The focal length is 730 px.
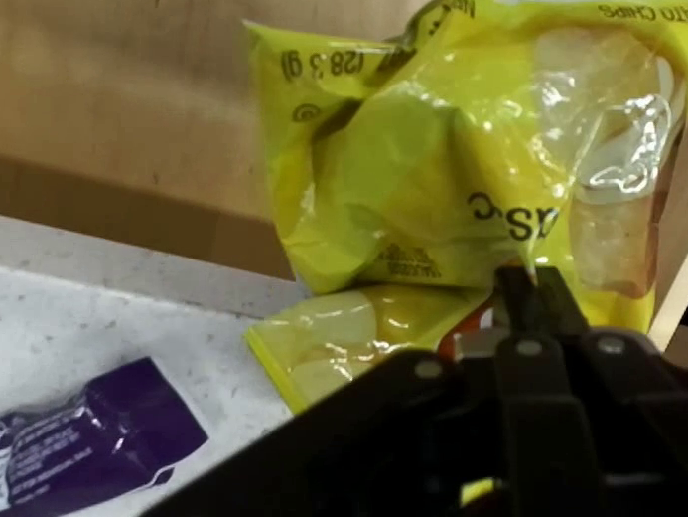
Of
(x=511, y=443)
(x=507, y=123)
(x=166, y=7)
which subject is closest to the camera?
(x=511, y=443)

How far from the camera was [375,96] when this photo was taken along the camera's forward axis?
159 millimetres

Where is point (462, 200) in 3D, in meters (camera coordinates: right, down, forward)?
(0.026, -0.013, 0.160)

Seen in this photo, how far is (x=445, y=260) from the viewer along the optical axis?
17.0cm

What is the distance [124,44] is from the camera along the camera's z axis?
37.2 cm

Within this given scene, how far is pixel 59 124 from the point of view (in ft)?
1.26

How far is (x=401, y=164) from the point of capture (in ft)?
0.53

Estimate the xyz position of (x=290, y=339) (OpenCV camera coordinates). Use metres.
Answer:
(-0.013, 0.020, 0.178)

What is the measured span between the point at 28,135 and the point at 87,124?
3.0 centimetres

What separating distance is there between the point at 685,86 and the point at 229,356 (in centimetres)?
16.6

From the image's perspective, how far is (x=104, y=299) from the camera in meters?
0.24

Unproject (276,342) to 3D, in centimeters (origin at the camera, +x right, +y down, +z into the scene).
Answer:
(-1.6, 2.0, 17.7)

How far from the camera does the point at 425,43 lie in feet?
0.53

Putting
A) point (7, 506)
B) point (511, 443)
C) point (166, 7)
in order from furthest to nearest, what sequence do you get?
point (166, 7) > point (7, 506) > point (511, 443)

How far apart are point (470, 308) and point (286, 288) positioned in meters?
0.11

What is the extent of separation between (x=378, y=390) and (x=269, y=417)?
158 mm

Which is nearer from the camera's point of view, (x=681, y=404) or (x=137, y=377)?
(x=681, y=404)

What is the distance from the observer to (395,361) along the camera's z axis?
0.12 metres

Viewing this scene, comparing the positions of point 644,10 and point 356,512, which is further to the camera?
point 644,10

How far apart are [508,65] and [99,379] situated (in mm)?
155

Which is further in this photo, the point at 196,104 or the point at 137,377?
the point at 196,104

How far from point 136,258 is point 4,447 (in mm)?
72

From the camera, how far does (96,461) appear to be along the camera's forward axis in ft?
0.76
